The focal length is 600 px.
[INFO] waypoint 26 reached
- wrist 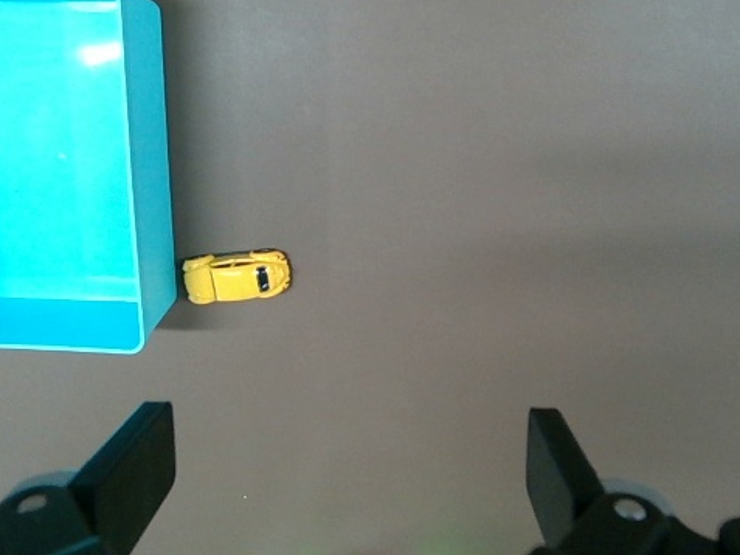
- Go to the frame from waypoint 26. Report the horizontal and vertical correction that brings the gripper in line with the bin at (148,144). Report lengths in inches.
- left: 8.2 inches; up: 3.6 inches
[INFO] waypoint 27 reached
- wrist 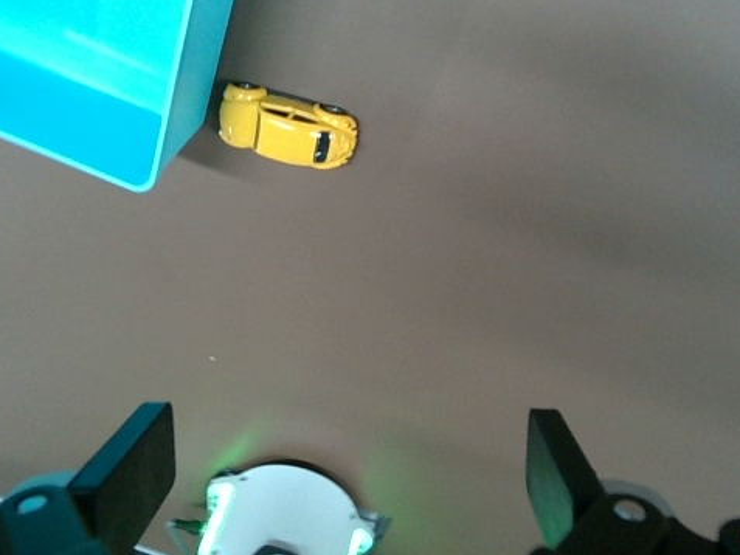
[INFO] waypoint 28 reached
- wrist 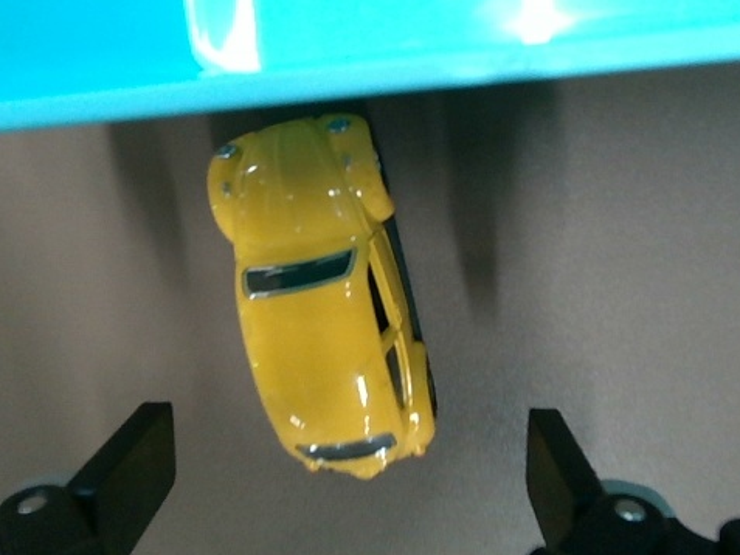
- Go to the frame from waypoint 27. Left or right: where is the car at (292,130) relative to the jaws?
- left
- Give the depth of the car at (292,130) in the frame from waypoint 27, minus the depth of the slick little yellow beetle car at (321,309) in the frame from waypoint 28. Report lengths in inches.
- 11.2 inches
